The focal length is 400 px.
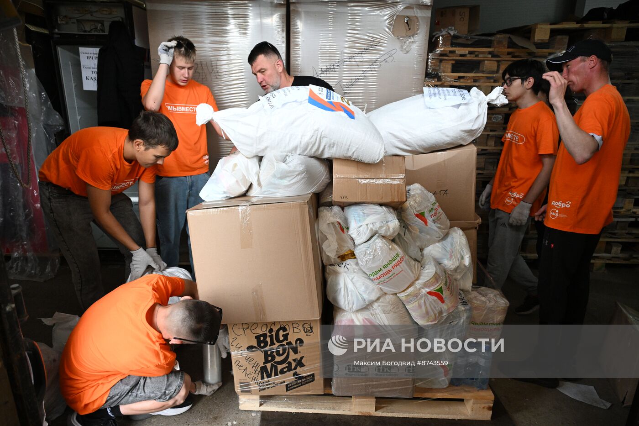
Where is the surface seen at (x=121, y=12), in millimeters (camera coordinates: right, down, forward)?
(-1603, -1619, 3236)

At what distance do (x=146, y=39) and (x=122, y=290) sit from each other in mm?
2211

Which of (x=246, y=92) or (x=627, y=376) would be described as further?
(x=246, y=92)

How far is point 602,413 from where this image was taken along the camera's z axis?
6.65 feet

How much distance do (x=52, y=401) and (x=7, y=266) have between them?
2.06 metres

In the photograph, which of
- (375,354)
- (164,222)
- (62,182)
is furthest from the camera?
(164,222)

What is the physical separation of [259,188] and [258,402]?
3.45ft

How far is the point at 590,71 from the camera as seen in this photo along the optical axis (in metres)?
1.92

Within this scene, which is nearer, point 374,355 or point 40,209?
point 374,355

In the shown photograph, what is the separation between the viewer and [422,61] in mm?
3016

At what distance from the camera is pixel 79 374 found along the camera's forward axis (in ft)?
5.59

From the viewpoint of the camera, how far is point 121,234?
2227 mm

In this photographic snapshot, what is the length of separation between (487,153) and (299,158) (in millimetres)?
2242

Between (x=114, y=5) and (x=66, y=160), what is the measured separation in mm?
1751

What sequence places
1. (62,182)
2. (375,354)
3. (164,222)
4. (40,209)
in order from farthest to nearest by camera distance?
(40,209), (164,222), (62,182), (375,354)

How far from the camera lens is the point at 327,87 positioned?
273 centimetres

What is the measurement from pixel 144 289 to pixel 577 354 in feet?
7.98

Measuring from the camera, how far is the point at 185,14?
9.41 ft

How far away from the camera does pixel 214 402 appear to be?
2.05 metres

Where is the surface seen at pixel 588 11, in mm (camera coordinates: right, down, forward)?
(2441, -1829, 3639)

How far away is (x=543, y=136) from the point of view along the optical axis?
7.64 ft

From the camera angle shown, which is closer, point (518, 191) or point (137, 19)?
point (518, 191)

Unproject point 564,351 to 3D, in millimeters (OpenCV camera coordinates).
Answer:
(1381, 781, 2254)
